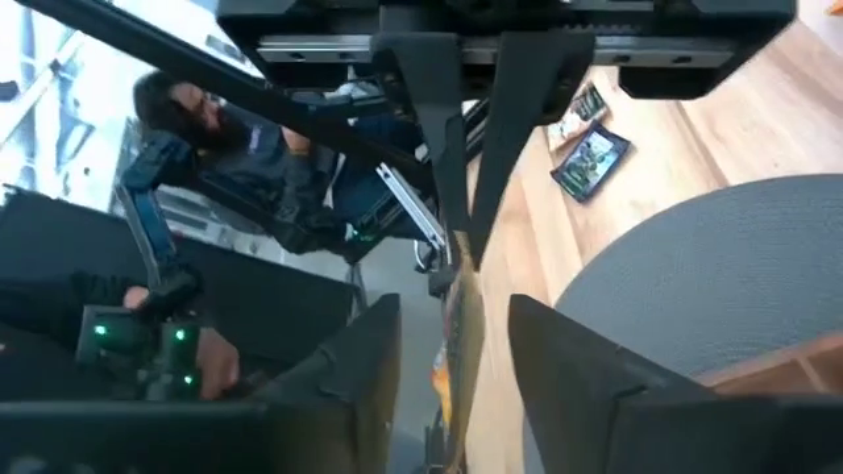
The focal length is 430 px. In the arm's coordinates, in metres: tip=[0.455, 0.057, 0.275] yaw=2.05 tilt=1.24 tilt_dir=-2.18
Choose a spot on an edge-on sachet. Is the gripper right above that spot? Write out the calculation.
Edge-on sachet: at (453, 349)
Going straight down, the gripper lands at: (830, 445)
Offset right in the image ≈ -0.018 m
Offset up in the image ≈ -0.001 m
Image right, in the arm's axes = (cos(yaw), sin(yaw)) = (cos(2.05), sin(2.05)) = (-0.461, 0.887)
Image up, in the arm's axes = (-sin(yaw), cos(yaw)) = (-0.887, -0.461)
Move = offset right × image right + offset up × image up = -0.018 × (-0.461, 0.887) + (-0.001) × (-0.887, -0.461) = (0.009, -0.016) m
New position = tip + move = (0.455, 0.057) + (0.009, -0.016) = (0.464, 0.041) m
Distance to move = √(0.009² + (-0.016)²) = 0.018 m
Lined up (within 0.02 m)? 0.018 < 0.02, so yes
